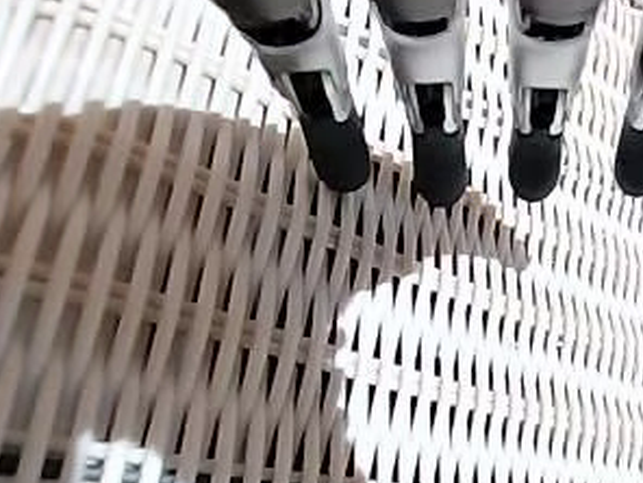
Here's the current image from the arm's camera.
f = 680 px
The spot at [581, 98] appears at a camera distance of 20.9 centimeters.
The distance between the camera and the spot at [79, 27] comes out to 13.6 centimeters.
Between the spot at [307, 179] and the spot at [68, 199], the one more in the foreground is the spot at [68, 199].
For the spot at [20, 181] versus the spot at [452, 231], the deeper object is the spot at [452, 231].
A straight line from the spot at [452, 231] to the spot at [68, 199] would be 8.3 centimeters long.
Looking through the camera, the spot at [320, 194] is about 14.9 centimeters away.
